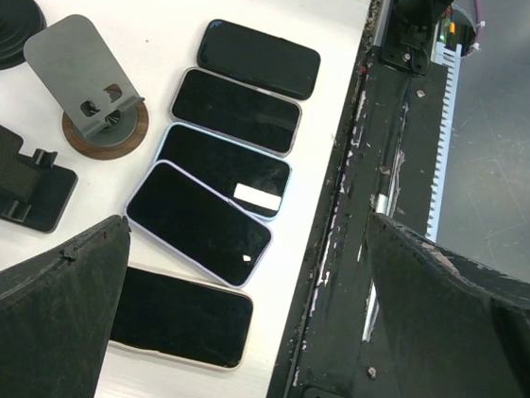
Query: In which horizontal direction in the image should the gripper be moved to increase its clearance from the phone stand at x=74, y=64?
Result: right
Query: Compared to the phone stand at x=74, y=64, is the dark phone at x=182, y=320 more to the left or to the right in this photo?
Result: right
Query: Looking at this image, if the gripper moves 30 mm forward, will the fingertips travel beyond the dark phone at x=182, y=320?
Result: no
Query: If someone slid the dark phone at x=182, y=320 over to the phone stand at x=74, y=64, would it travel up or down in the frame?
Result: up
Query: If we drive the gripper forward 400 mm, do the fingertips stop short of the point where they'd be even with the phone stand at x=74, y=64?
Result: no
